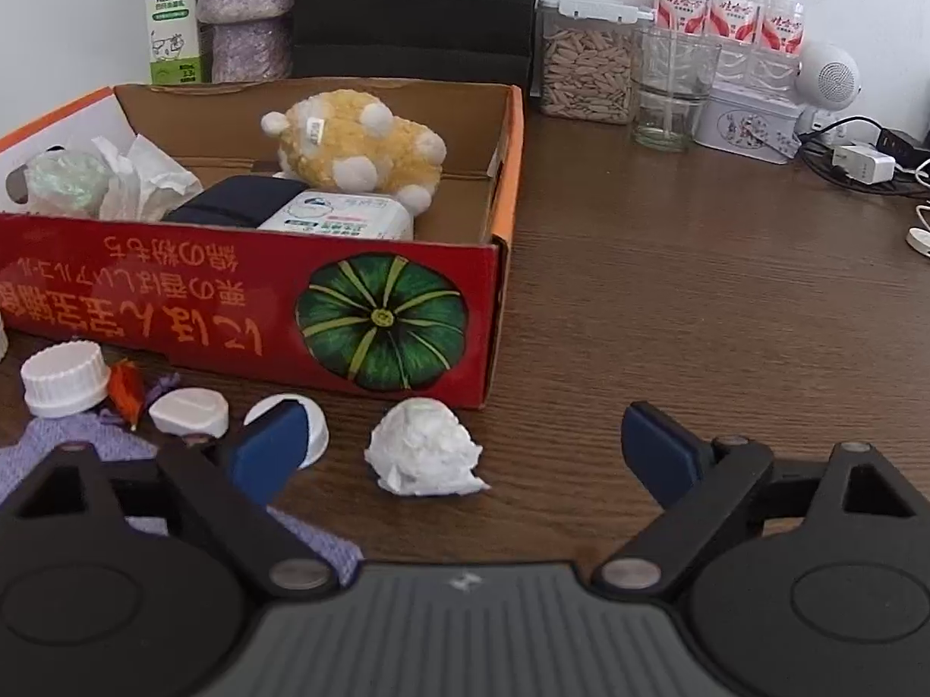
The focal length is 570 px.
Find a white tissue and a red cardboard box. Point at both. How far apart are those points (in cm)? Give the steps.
White tissue: pixel (422, 454), depth ~ 16.7 cm
Red cardboard box: pixel (334, 313), depth ~ 18.8 cm
Gap across the image ~ 5.2 cm
Depth gap = 18.8 - 16.7 = 2.1 cm
Distance = sqrt(gap across the image**2 + depth gap**2) = sqrt(5.2**2 + 2.1**2) = 5.6 cm
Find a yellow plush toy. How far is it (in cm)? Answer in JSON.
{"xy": [342, 142], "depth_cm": 25.9}
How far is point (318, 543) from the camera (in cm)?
14.7
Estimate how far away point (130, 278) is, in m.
0.189
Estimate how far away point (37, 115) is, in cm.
78.7
